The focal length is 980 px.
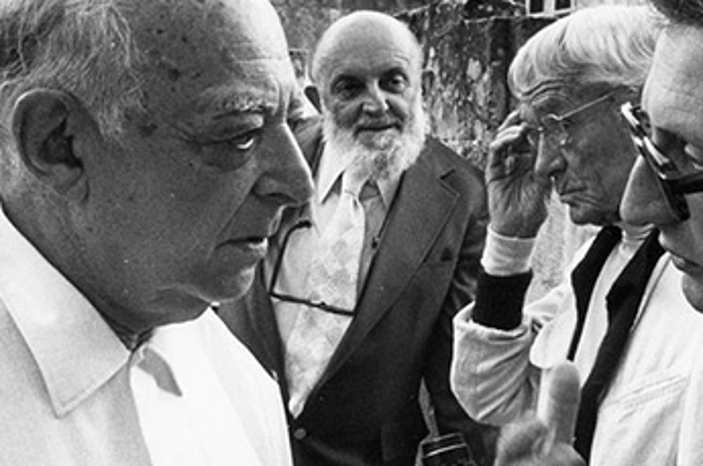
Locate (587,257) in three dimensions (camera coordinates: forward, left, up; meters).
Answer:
(2.25, -0.55, -0.06)

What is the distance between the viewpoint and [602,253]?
7.28 ft

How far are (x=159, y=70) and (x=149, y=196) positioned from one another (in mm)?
180

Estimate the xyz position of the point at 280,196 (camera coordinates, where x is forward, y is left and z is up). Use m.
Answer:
(1.50, 0.11, 0.06)

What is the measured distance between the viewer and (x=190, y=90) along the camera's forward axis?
139cm

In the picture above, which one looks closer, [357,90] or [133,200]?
[133,200]

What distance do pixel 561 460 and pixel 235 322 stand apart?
6.81 feet

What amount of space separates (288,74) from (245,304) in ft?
5.90

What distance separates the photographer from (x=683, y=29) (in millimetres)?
1256

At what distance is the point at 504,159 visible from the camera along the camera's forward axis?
2.60 metres

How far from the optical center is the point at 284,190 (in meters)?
1.49

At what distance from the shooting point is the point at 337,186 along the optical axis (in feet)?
11.1

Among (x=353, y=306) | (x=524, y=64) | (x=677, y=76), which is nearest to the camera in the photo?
(x=677, y=76)

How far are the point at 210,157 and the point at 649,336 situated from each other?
1024 millimetres

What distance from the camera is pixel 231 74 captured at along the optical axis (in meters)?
1.41

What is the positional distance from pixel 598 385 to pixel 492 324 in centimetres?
55

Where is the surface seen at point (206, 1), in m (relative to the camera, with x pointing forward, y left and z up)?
(1.40, 0.21, 0.33)

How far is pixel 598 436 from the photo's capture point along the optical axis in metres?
1.97

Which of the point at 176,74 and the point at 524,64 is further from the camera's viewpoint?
the point at 524,64

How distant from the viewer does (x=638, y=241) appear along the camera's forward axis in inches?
84.0

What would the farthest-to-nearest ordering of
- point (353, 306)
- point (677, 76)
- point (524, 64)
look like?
point (353, 306)
point (524, 64)
point (677, 76)

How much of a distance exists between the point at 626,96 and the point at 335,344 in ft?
4.39

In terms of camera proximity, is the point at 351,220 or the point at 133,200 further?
the point at 351,220
